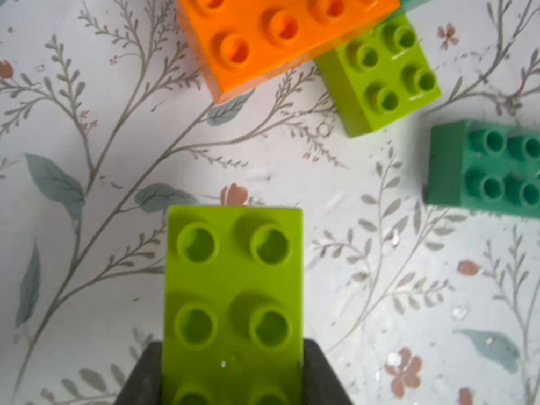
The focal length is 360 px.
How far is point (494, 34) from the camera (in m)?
0.15
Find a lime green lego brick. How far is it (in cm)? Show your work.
Location: (234, 342)
Edges: (164, 343), (302, 343)
Size in pixels = 302 - 164 = 138 px
Real size ≈ 2.9 cm
Depth = focal length × real size / size in pixels = 360 × 2.9 / 138 = 7.6 cm
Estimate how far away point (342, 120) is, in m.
0.14
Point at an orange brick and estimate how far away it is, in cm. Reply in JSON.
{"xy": [273, 11], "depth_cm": 11.3}
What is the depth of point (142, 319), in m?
0.13
